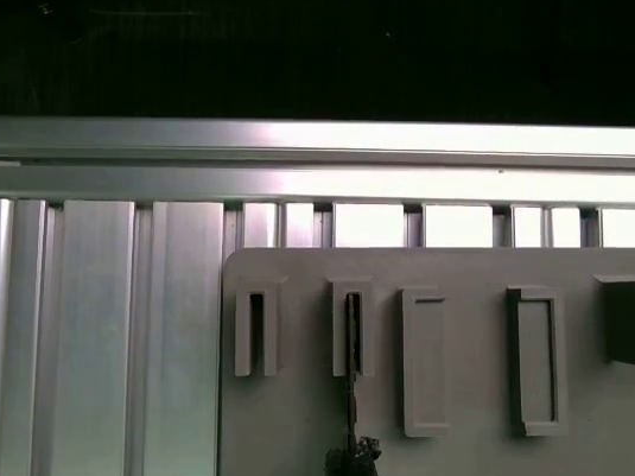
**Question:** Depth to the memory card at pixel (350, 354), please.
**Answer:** 17.1 centimetres

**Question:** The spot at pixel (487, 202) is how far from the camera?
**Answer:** 21.1 centimetres

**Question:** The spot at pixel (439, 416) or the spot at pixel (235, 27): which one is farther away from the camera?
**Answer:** the spot at pixel (235, 27)

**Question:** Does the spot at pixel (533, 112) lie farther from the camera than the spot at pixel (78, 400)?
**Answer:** yes

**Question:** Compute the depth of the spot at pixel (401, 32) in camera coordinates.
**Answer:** 105.2 centimetres

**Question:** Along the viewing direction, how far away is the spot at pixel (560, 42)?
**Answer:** 106.3 centimetres

